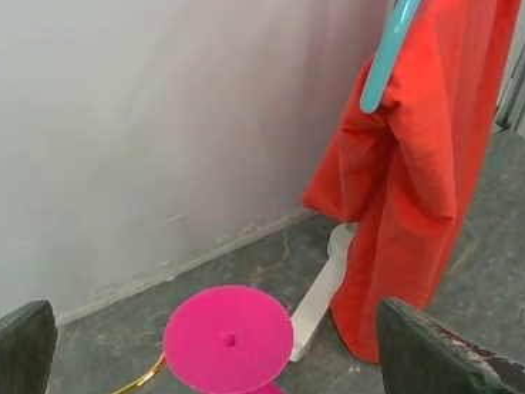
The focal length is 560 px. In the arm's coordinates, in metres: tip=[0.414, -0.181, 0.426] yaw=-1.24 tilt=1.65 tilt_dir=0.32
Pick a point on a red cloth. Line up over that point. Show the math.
Red cloth: at (406, 141)
Where the gripper would land: below the picture
Gap right in the picture ≈ 0.115 m
Gap up in the picture ≈ 0.191 m
Picture right, in the arm's axes = (cos(yaw), sin(yaw)) = (cos(-1.24), sin(-1.24)) = (0.325, -0.946)
Picture up, in the arm's axes = (-sin(yaw), cos(yaw)) = (0.946, 0.325)
Move = gap right * picture right + gap up * picture up = 0.115 * (0.325, -0.946) + 0.191 * (0.946, 0.325) = (0.218, -0.047) m
New position = tip + move = (0.414, -0.181) + (0.218, -0.047) = (0.632, -0.228) m
Distance to move = sqrt(0.218^2 + (-0.047)^2) = 0.223 m
Lined up to begin with (within 0.02 m)? 0.223 >= 0.02, so no
